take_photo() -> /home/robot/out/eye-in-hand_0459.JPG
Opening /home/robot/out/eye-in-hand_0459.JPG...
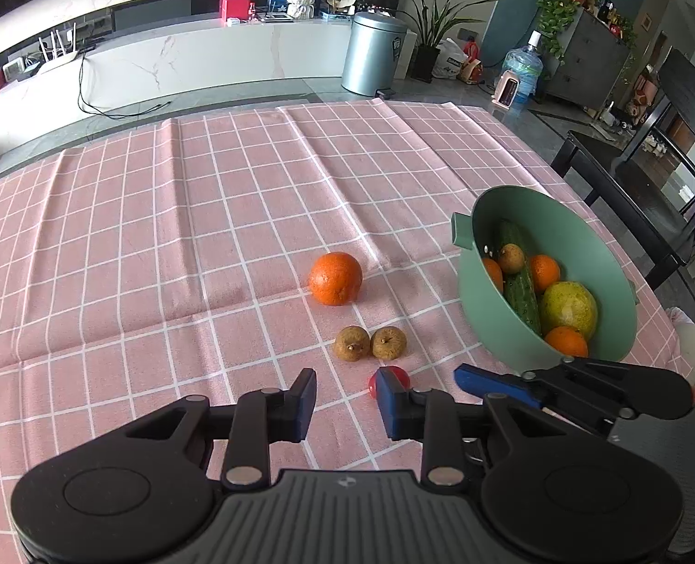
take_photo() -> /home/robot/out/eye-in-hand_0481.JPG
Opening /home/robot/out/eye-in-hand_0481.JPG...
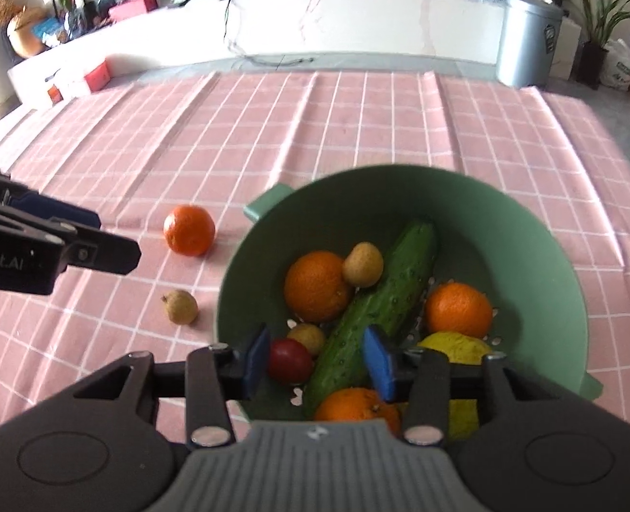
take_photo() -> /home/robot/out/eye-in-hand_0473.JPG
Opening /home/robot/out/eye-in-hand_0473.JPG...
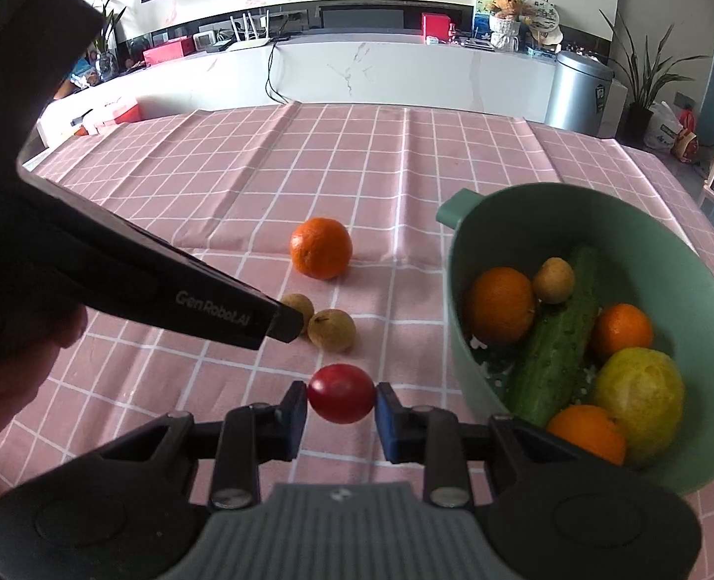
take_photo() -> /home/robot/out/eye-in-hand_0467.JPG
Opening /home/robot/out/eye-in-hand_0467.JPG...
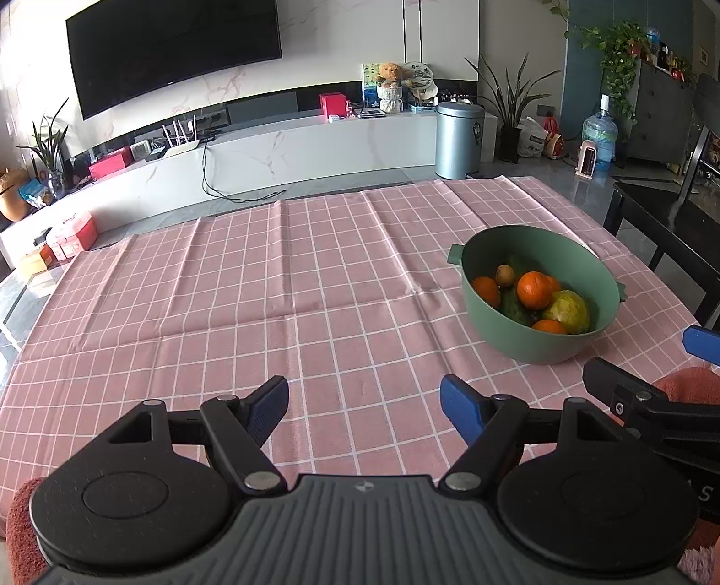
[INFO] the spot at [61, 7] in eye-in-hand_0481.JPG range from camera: 1.40m.
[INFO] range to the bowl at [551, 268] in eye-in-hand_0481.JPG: 0.18m.
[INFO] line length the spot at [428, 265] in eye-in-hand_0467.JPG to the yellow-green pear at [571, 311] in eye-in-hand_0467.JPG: 0.22m.
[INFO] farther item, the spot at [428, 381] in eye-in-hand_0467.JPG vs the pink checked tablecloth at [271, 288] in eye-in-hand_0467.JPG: The pink checked tablecloth at [271, 288] in eye-in-hand_0467.JPG.
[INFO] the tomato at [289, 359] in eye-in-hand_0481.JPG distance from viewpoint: 0.20m.
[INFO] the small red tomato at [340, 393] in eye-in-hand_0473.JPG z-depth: 0.13m.
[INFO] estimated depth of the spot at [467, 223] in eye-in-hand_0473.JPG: 0.18m.
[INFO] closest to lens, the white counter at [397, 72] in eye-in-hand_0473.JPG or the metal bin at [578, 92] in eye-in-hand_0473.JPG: The metal bin.
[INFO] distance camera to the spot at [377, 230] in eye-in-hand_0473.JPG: 0.30m.
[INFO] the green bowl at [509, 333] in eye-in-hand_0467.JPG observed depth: 0.30m.
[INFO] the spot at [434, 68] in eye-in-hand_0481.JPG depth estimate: 1.34m.
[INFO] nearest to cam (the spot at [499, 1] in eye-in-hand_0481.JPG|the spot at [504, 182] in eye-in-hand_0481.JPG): The spot at [504, 182] in eye-in-hand_0481.JPG.
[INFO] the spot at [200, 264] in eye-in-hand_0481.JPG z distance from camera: 0.29m.
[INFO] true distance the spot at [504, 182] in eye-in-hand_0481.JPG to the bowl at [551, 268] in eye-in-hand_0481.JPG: 0.17m.
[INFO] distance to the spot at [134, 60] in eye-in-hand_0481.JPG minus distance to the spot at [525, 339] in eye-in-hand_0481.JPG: 1.38m.
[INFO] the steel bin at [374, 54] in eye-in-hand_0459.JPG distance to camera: 1.29m.
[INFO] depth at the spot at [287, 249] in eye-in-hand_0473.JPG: 0.29m.
